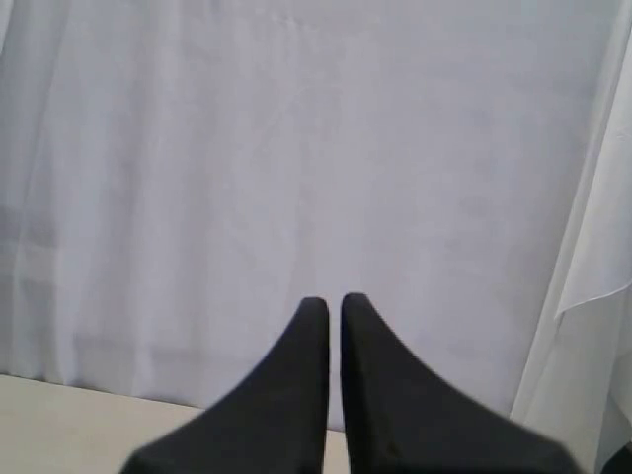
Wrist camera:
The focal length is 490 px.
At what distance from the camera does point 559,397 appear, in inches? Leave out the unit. 36.2
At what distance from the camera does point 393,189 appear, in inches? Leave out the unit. 36.1
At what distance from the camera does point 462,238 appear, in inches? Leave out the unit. 36.0
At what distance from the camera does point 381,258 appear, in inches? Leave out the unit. 36.6
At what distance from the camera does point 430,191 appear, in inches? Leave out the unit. 35.9
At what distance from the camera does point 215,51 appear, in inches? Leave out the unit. 36.3
